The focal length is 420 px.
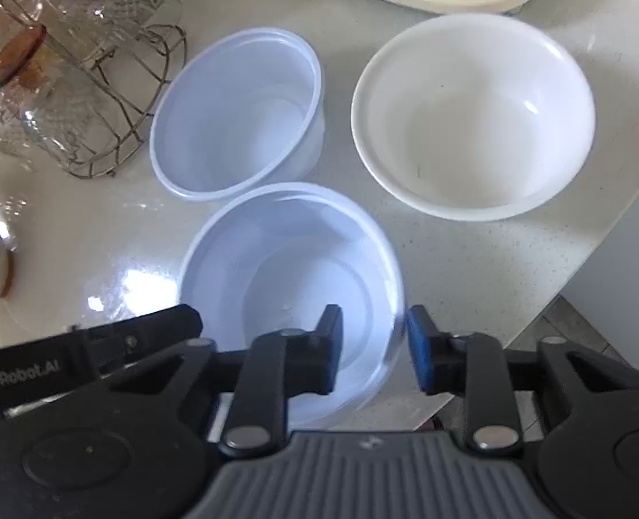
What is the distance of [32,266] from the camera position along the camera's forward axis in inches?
13.52

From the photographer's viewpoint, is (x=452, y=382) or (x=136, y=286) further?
(x=136, y=286)

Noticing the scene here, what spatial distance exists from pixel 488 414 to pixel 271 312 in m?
0.150

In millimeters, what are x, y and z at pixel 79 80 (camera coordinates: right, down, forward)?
(-180, -121, 251)

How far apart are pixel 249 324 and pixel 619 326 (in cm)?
76.2

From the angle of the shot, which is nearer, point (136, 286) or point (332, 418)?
point (332, 418)

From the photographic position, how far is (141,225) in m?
0.296

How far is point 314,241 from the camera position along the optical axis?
0.638 feet

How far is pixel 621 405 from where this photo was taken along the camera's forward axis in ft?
0.181

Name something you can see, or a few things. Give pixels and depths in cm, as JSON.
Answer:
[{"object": "white ceramic bowl", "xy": [474, 112], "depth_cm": 22.5}]

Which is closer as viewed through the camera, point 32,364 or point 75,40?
point 32,364

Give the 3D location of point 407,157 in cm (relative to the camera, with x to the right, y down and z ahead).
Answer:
(4.8, -5.6, 22.3)

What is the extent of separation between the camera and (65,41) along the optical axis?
25.6 cm

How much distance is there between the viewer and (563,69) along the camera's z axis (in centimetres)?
16.6

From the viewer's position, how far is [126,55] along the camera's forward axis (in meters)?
0.357

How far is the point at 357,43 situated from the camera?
266 mm

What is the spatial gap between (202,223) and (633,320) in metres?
0.692

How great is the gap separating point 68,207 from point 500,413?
0.388m
